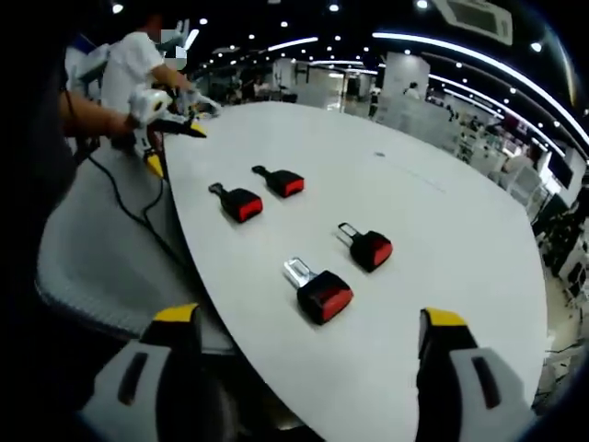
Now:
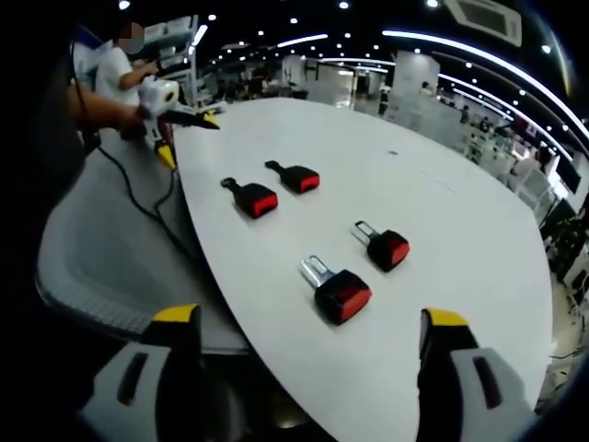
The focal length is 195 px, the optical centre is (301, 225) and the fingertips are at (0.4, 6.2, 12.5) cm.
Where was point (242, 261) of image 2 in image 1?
[228, 264]
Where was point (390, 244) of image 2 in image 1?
[373, 245]
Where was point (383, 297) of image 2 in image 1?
[365, 297]
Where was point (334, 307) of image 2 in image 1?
[315, 307]
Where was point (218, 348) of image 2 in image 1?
[207, 348]
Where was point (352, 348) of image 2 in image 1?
[335, 348]
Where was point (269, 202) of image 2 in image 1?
[254, 206]
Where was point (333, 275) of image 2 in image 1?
[315, 276]
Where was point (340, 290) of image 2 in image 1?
[322, 291]
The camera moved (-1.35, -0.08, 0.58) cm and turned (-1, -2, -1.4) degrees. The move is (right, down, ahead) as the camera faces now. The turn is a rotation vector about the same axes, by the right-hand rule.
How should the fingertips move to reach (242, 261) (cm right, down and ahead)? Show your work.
In image 1: (228, 264)
Lens distortion: small
With the camera's turn undone = (228, 264) rotated by (1, 2, 1.4) degrees = (235, 258)
Disparity in x = 235 - 242 = -7 px, too small to triangulate
Depth by eye ~ 24.2 cm
Right of the camera ~ -7.6 cm
Down from the camera ~ 4.6 cm
From the fingertips = (right, down, depth) - fingertips = (-7.6, 4.6, 24.2) - (0.4, 6.2, 12.5) = (-8.0, -1.6, 11.7) cm
Between the fingers? no
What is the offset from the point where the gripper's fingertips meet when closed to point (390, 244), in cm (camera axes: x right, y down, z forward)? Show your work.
In image 1: (373, 245)
Lens distortion: too large to triangulate
Depth by eye ~ 23.3 cm
Right of the camera ~ 11.6 cm
Down from the camera ~ 2.5 cm
From the fingertips = (right, down, depth) - fingertips = (11.6, 2.5, 23.3) - (0.4, 6.2, 12.5) = (11.2, -3.7, 10.8) cm
Between the fingers? no
